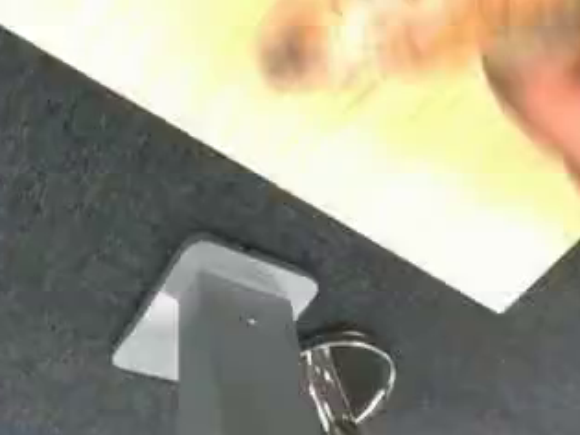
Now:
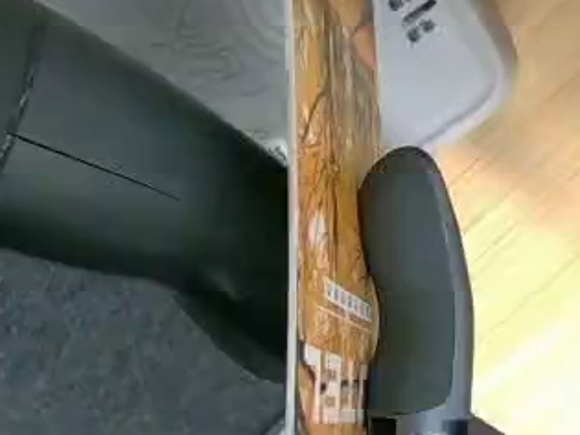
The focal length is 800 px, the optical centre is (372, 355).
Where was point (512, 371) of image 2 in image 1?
[96, 22]
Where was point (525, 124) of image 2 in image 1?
out of view
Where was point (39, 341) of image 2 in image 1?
out of view
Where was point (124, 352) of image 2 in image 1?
out of view
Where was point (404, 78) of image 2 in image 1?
out of view
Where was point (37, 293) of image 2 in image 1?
out of view
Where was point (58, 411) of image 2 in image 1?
out of view
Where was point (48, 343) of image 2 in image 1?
out of view
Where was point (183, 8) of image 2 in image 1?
out of view
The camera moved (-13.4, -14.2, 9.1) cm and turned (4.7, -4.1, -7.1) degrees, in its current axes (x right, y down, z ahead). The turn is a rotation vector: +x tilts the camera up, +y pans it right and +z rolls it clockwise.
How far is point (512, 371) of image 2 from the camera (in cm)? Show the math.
Match in image 1: (96, 22)
Lens distortion: small
Without the rotation = (96, 22) rotated by (-4.7, 4.1, 7.1) degrees = (203, 76)
Disparity in x = 203 - 512 = -309 px
Pixels from centre = 203 - 372 = -169 px
Depth = (focal length * move right - pixels from centre * move ahead) / disparity = (800 * (-13.4) - (-169) * 9.1) / (-309) = (-10720 - (-1537.9)) / (-309) = -9182.1 / (-309) = 29.7 cm
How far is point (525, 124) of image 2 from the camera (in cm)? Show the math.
Match in image 1: out of view, so can't triangulate
Depth by eye ≈ 22.5 cm
